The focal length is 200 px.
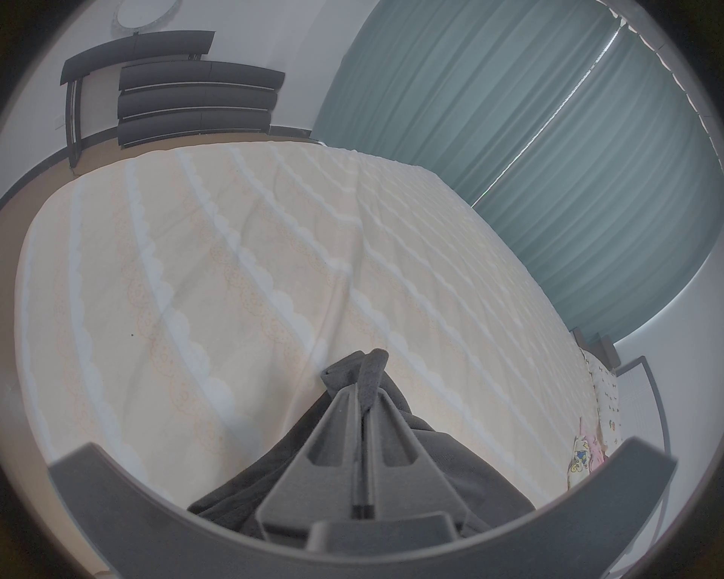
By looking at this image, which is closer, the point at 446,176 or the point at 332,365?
the point at 332,365

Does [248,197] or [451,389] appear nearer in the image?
[451,389]

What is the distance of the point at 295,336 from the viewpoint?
0.14 metres

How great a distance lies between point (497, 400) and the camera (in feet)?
0.69

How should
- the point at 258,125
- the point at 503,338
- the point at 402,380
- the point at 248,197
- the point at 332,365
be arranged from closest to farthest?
1. the point at 332,365
2. the point at 402,380
3. the point at 248,197
4. the point at 503,338
5. the point at 258,125

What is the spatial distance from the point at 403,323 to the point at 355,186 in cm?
27.9

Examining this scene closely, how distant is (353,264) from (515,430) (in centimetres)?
32.4

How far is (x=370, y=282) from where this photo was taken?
0.720ft

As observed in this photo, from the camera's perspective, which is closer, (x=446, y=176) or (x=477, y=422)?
(x=477, y=422)

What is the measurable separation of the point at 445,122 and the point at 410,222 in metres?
1.34

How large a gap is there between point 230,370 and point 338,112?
86.08 inches

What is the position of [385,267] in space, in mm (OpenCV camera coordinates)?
(31, -28, 247)

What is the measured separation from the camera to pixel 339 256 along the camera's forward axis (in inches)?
8.48

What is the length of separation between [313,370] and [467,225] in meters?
0.70

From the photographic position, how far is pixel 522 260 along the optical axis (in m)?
1.16

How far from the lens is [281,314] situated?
0.491 ft

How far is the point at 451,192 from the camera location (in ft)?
2.89

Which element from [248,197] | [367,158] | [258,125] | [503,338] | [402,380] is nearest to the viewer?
[402,380]

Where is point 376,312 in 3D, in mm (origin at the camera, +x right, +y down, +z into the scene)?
(16, 23, 197)

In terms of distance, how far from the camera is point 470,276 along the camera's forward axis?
36.6 cm

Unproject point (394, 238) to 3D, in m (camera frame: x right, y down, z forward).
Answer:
(0.054, -0.082, 0.305)

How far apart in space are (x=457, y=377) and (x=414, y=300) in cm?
10.6

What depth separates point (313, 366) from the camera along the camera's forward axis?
0.14 m
